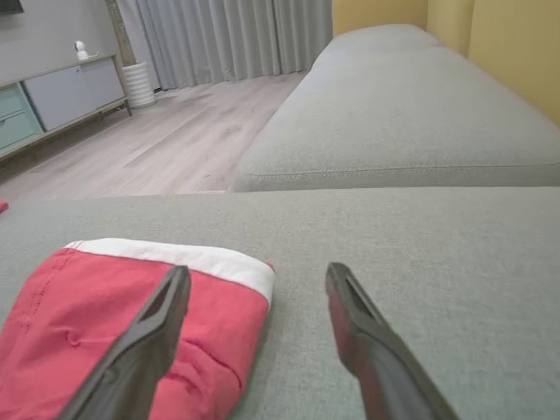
### does point x=145, y=353 exceed 10 cm in distance from the camera
no

### For point x=419, y=92 and point x=215, y=113, which is farther from the camera?
point x=215, y=113

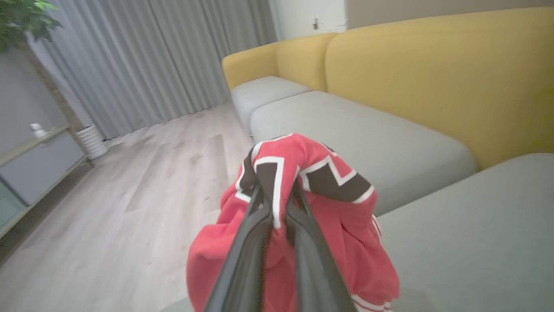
### does point x=495, y=205 exceed 100 cm in distance from the camera
no

### For point x=131, y=200 and point x=478, y=263, which is farther from the camera?
point x=131, y=200

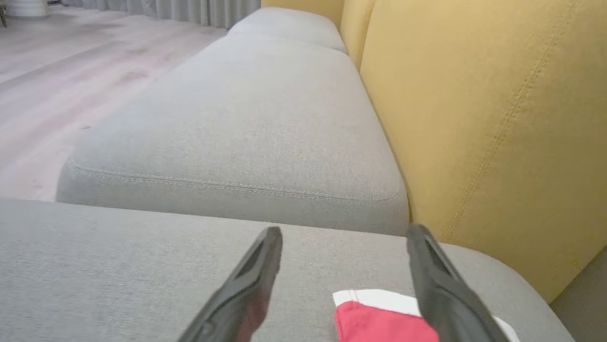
### does point x=231, y=313 exceed 4 cm in distance from the camera
yes

### For point x=28, y=12 and point x=367, y=237, which is farther from the camera?
point x=28, y=12

